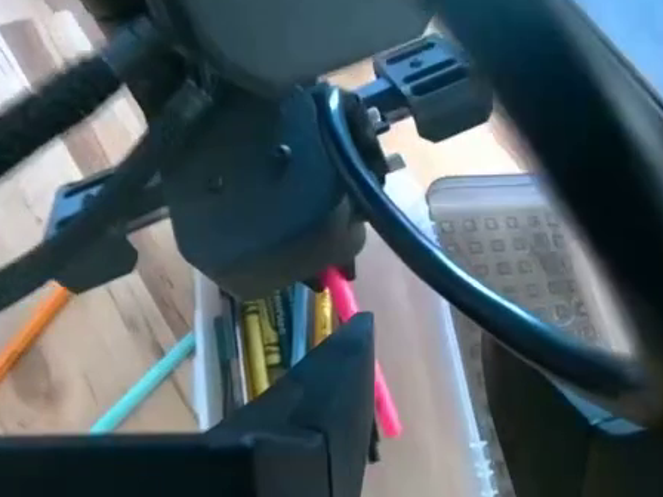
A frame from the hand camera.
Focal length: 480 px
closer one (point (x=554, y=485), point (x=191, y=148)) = point (x=554, y=485)
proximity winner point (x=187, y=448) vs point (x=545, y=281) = point (x=187, y=448)
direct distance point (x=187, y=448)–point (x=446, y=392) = 26 cm
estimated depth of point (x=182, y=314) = 28 cm
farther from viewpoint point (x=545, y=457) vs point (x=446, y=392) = point (x=446, y=392)
